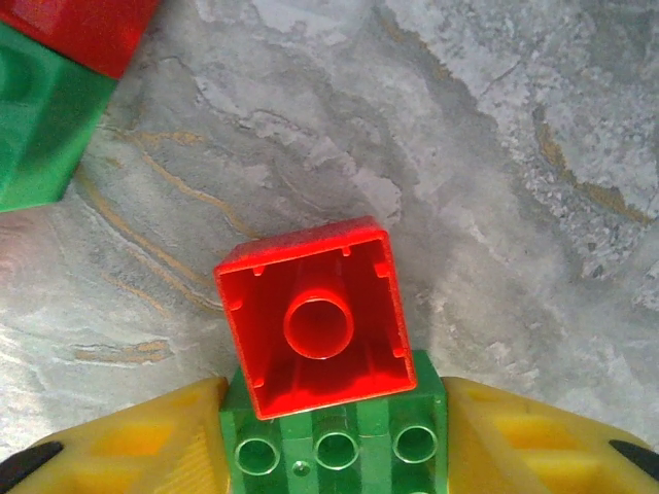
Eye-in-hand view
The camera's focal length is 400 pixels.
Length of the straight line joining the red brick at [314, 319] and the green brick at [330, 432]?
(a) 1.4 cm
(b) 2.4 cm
(b)
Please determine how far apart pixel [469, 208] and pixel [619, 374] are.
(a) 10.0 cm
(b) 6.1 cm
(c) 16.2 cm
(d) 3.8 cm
(b)
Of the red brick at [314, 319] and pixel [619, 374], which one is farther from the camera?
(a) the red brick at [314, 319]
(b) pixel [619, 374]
(b)
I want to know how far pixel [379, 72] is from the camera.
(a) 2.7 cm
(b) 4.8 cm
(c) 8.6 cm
(c)
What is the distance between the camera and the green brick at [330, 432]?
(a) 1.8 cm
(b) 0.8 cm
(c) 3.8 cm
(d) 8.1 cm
(d)
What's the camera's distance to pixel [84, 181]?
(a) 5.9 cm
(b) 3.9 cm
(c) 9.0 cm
(c)
